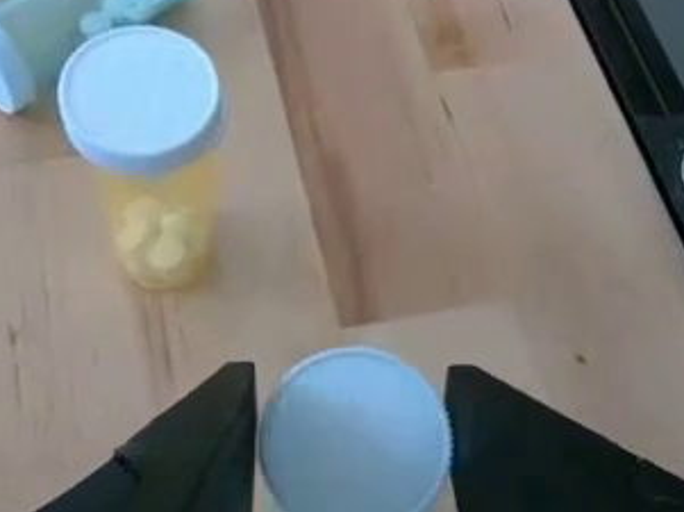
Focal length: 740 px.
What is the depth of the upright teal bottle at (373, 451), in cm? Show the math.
Physical size ≈ 2.4 cm
Endpoints: (260, 451), (451, 451)
Size in the image = 451 - 260 = 191 px
Depth = focal length · physical size / size in the image = 740 · 2.4 / 191 = 9.3 cm
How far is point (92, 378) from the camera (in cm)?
16.4
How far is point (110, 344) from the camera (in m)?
0.167
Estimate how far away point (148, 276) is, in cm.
16.8
